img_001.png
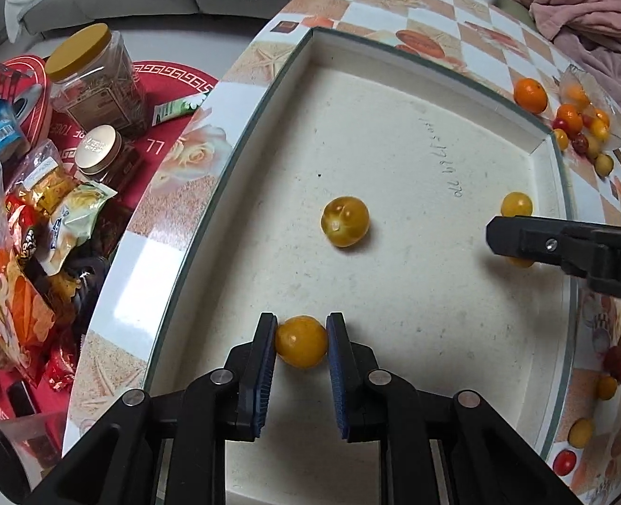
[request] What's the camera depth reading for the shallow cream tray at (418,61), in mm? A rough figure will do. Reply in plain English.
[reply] Estimated at 164 millimeters.
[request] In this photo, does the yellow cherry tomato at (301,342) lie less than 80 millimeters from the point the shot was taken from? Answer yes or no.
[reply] no
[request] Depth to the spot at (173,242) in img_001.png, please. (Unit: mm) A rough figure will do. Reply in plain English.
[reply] I'd say 145 millimeters.
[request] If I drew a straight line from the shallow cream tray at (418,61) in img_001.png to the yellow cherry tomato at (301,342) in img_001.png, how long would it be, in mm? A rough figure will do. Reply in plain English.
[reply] Around 196 millimeters, point to point.
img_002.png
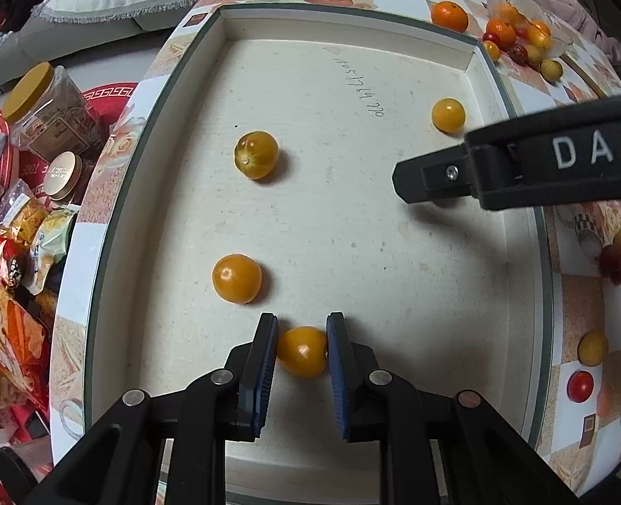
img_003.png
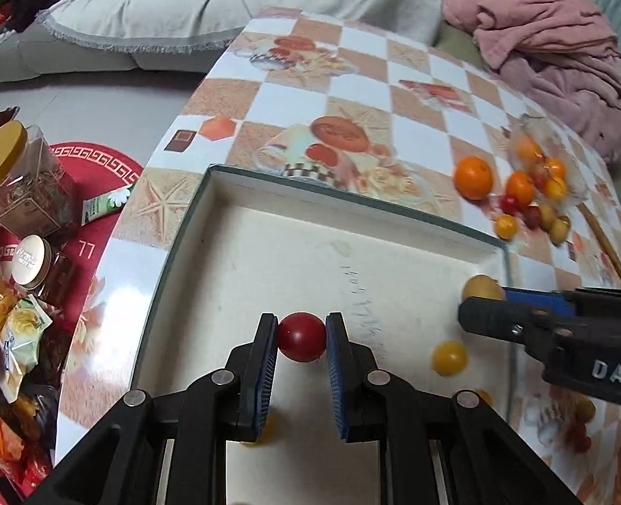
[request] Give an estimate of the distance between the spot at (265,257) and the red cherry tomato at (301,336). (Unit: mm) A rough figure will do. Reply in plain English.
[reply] That's roughly 71 millimeters.
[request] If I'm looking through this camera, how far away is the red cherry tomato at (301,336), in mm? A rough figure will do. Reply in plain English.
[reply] Around 117 millimeters.
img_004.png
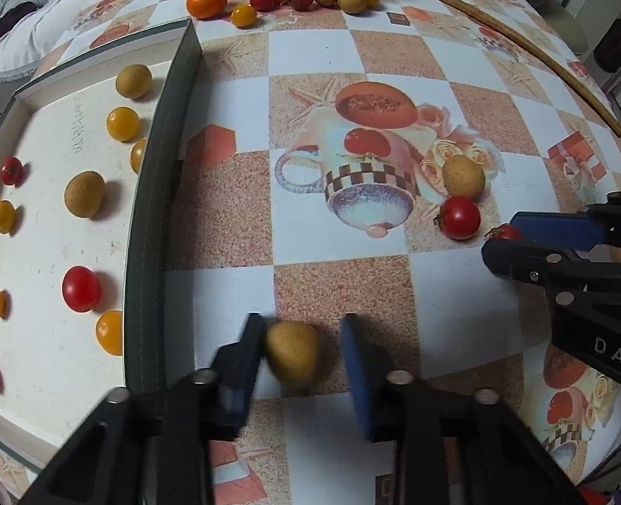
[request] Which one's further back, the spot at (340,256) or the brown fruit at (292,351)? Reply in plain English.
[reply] The spot at (340,256) is more distant.
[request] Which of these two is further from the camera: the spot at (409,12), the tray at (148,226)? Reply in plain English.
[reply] It would be the spot at (409,12).
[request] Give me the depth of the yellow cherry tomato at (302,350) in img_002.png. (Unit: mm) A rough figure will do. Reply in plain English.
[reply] 110 millimeters.
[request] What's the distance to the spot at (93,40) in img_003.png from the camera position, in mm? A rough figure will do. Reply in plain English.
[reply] It's 607 millimeters away.
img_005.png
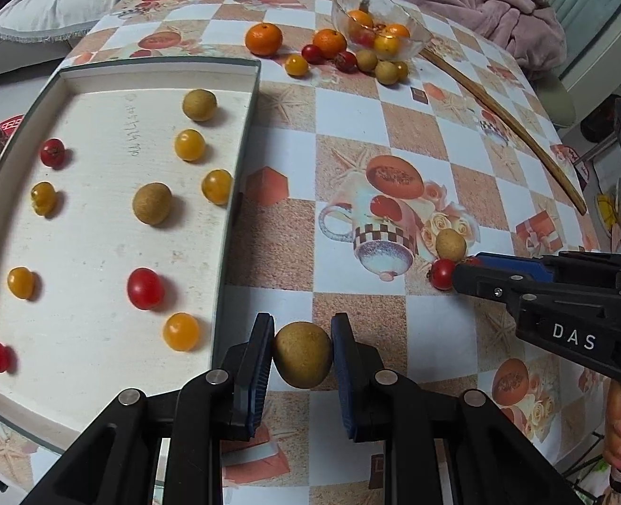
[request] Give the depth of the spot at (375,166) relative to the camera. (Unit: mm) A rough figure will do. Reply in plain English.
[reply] Around 223 millimeters.
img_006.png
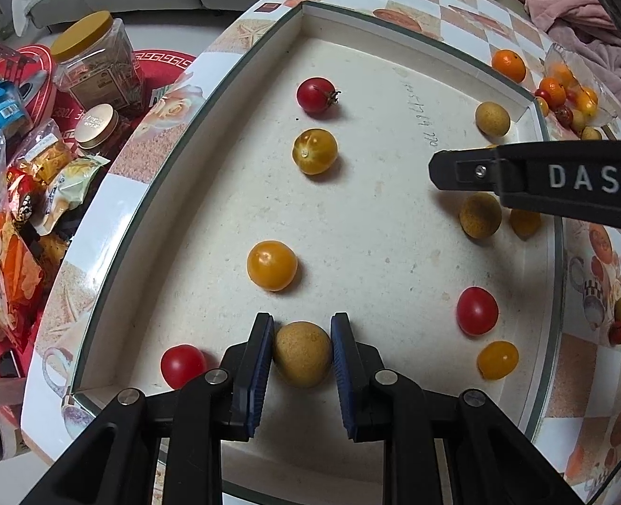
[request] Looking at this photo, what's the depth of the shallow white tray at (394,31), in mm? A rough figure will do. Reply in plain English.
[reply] Somewhere near 167 millimeters.
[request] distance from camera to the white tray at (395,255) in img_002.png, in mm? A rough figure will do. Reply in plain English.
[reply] Around 139 millimeters.
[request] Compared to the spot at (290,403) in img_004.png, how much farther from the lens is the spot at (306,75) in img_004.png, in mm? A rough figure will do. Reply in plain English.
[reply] Estimated 50 millimeters.
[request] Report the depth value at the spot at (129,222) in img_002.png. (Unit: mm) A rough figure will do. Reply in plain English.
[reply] The spot at (129,222) in img_002.png sits about 119 millimeters away.
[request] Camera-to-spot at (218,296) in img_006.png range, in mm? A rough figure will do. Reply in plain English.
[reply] It's roughly 130 millimeters from the lens.
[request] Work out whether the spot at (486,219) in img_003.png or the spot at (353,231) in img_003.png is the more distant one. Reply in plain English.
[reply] the spot at (486,219) in img_003.png
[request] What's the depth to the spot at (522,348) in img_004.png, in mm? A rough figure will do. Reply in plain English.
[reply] Estimated at 124 millimeters.
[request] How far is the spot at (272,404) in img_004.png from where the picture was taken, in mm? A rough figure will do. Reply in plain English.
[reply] About 117 millimeters.
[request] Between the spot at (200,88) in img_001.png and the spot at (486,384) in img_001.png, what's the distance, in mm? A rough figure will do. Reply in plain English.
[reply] About 532 millimeters, straight-line.
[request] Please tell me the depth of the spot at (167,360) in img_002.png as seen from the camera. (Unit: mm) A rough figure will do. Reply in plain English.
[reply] I'd estimate 123 millimeters.
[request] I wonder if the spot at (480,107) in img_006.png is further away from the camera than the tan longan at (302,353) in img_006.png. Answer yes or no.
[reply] yes
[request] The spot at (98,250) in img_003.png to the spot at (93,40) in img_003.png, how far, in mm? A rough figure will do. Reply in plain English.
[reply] About 931 millimeters apart.
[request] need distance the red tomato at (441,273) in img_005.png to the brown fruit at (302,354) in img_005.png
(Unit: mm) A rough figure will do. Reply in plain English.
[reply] About 129 millimeters apart.
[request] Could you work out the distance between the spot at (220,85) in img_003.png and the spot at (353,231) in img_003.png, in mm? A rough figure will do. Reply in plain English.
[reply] Around 194 millimeters.
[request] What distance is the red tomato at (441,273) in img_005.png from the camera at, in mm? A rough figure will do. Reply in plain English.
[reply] Depth: 187 millimeters.
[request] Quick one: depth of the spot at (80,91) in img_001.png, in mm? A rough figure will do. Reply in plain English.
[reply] It's about 245 millimeters away.
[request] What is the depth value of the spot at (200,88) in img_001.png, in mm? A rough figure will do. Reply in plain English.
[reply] Depth: 411 millimeters.
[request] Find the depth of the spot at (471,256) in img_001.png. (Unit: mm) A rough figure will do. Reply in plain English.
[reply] 153 millimeters.
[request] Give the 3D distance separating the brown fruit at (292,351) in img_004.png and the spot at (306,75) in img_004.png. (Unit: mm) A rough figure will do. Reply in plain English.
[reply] They're about 167 millimeters apart.
